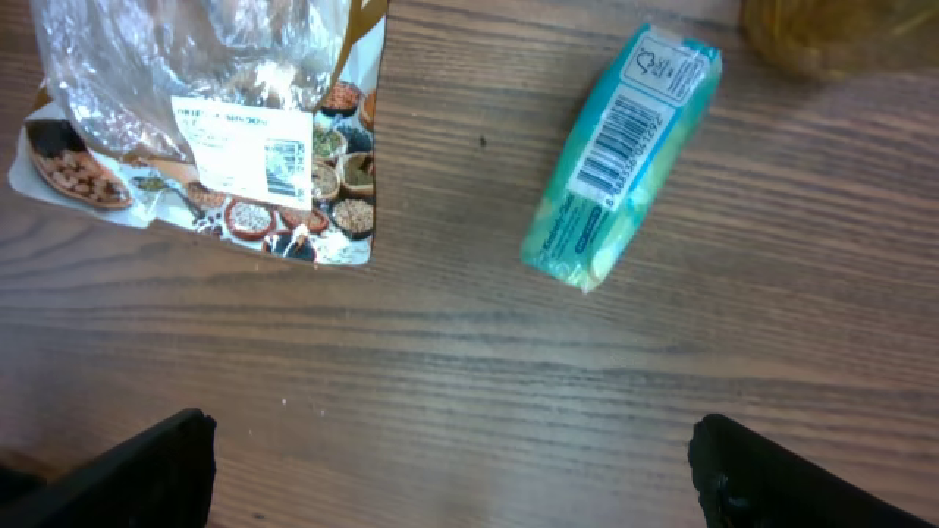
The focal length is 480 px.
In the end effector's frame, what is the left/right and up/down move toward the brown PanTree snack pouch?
Left 10.2 cm, then up 4.1 cm

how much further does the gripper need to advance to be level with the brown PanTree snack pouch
Roughly 11.3 cm

